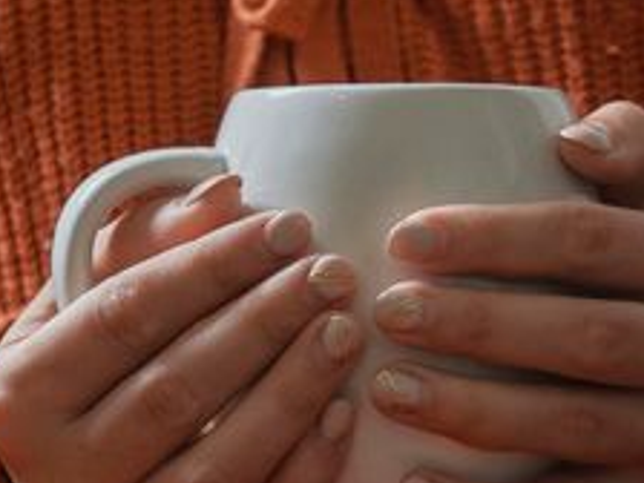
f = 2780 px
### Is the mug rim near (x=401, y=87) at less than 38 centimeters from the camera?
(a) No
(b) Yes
a

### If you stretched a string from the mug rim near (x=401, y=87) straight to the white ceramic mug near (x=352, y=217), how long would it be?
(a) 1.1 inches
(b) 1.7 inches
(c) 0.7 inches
a

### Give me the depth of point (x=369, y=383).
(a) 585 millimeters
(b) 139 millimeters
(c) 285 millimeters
a

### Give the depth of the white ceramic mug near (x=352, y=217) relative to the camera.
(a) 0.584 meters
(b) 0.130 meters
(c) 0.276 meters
a

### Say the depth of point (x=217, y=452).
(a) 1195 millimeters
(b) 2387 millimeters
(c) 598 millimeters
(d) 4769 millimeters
c

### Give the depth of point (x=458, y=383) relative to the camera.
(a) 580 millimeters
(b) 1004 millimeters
a

